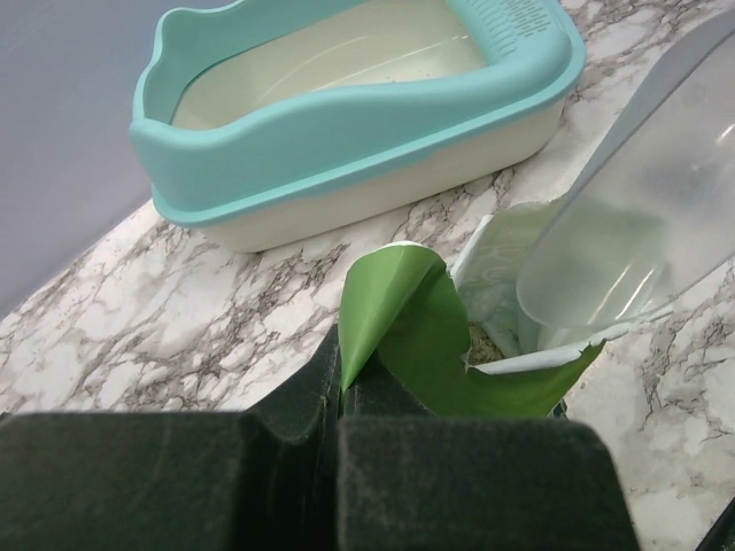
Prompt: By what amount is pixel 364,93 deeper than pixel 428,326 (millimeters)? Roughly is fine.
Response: 240 mm.

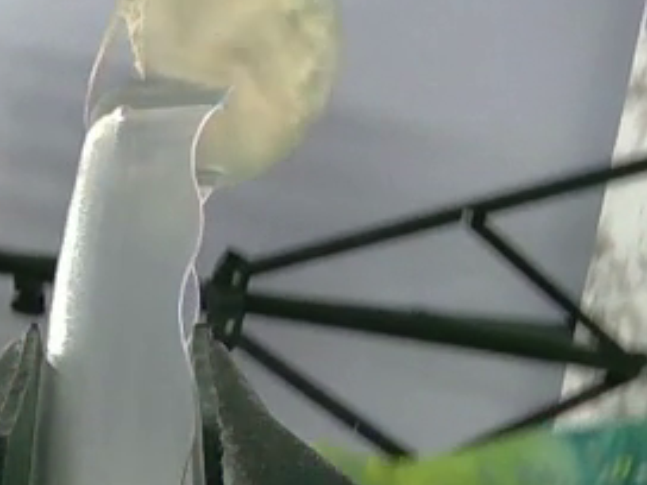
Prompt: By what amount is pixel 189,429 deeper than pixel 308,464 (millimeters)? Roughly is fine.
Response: 23 mm.

